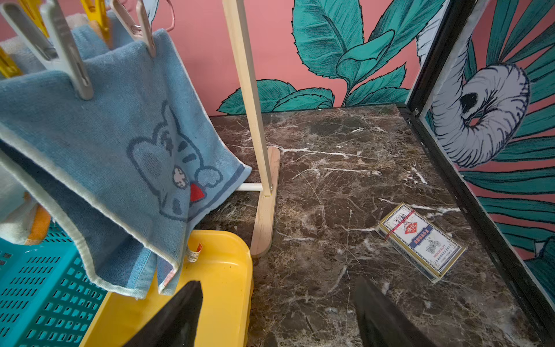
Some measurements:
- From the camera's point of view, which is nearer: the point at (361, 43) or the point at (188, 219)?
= point at (188, 219)
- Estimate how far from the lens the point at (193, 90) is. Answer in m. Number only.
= 0.302
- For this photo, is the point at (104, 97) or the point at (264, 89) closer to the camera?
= point at (104, 97)
